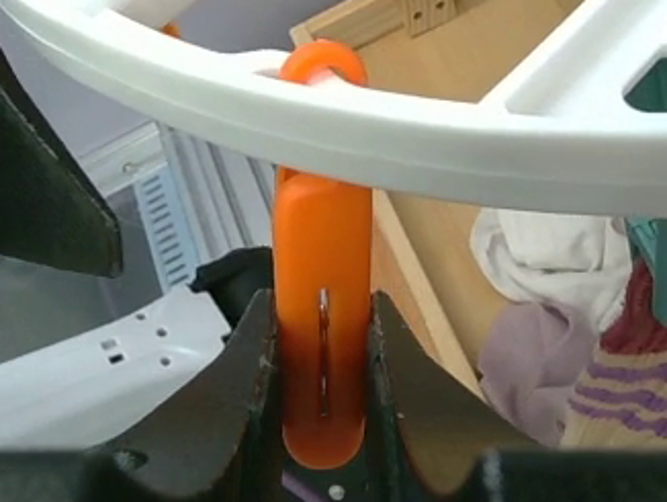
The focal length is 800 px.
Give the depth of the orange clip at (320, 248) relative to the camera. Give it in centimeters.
about 11.4cm
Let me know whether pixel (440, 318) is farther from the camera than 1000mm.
no
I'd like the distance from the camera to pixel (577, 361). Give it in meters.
about 0.512m
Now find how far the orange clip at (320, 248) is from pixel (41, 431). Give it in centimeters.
about 35.3cm
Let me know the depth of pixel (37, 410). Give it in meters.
about 0.422m
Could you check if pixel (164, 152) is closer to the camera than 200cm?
yes
